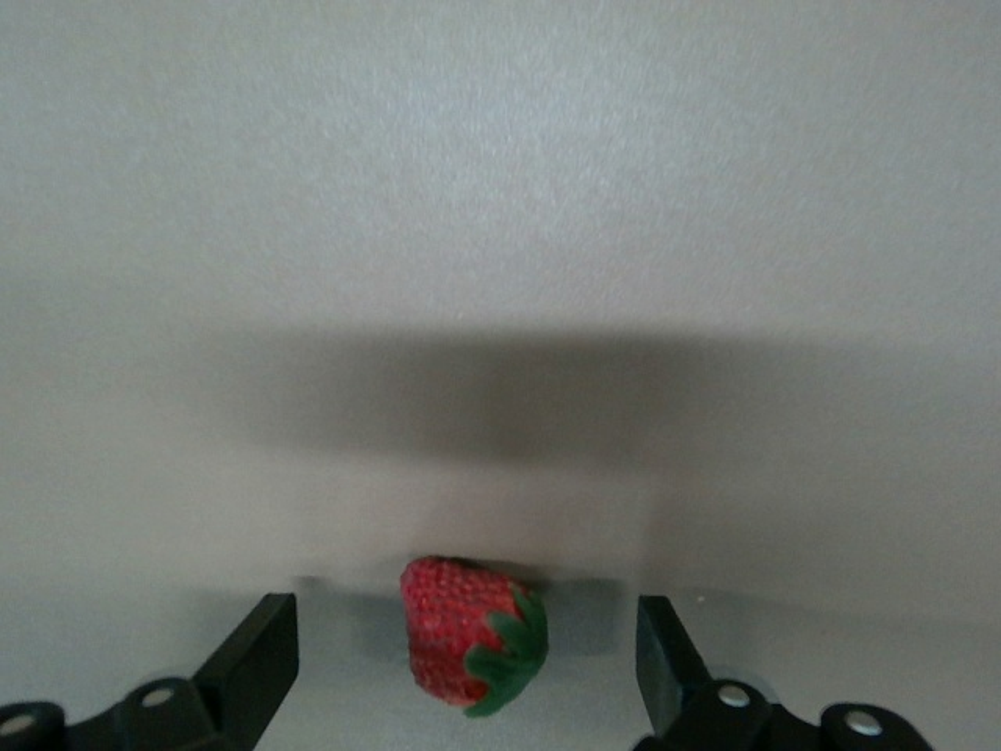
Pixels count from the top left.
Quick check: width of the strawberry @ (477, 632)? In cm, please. 3 centimetres.
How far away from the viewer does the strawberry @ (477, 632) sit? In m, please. 0.13 metres.
